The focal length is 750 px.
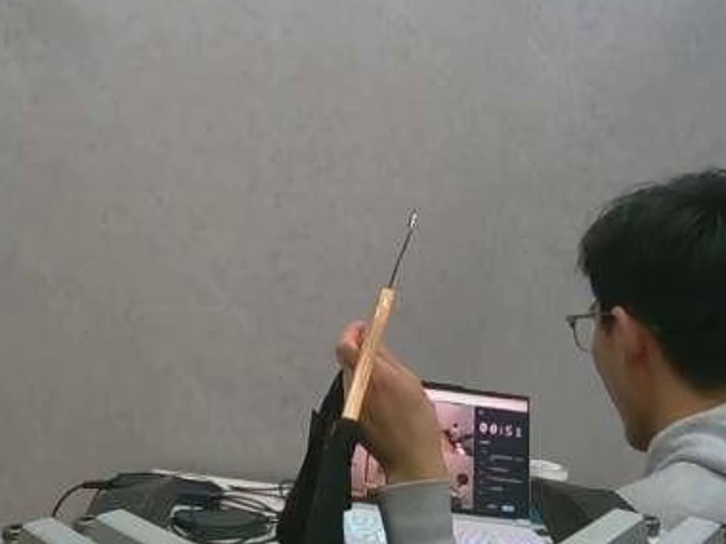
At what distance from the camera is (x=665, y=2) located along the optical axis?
1630 millimetres

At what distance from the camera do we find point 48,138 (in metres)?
1.431

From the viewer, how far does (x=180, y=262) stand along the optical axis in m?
1.464

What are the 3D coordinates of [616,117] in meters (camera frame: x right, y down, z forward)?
(0.524, -0.320, 1.609)

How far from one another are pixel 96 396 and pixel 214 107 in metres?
0.613

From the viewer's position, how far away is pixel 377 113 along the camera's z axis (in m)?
1.530

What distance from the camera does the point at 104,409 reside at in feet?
4.708

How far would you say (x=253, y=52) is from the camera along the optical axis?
149.4 cm

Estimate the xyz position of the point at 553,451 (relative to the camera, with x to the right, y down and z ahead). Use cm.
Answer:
(39.8, 37.8, 157.6)

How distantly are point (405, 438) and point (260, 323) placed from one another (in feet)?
2.714

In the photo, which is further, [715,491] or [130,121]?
[130,121]

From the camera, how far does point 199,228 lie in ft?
4.826

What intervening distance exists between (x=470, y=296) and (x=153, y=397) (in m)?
0.671

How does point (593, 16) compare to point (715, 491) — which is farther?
point (593, 16)

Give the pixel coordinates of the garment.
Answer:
[333,472]

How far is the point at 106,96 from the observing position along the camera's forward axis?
1449mm

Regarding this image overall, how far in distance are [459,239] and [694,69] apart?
620 millimetres
